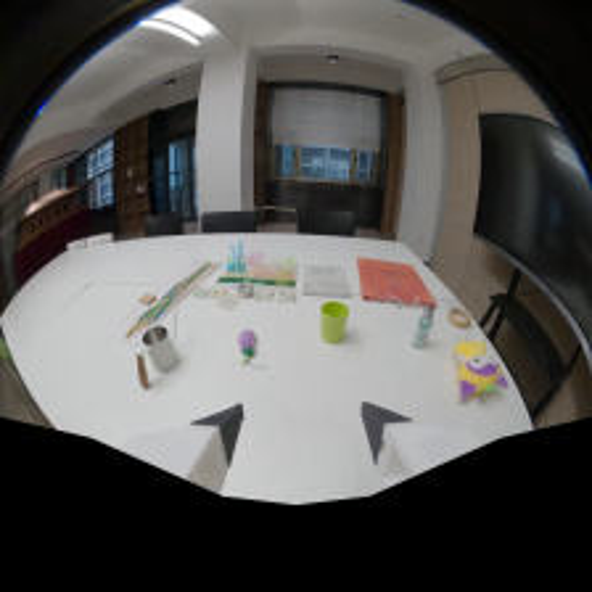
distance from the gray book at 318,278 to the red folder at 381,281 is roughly 25.6 centimeters
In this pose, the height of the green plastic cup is 8.8 centimeters.
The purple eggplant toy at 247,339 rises 2.7 centimeters from the table.
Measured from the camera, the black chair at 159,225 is 195.0 centimeters away.
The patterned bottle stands 10.5 centimeters high.
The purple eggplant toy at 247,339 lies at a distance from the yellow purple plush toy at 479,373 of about 58.2 centimeters.
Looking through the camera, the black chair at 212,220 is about 176.1 centimeters away.
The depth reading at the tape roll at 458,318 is 68.6 centimeters.
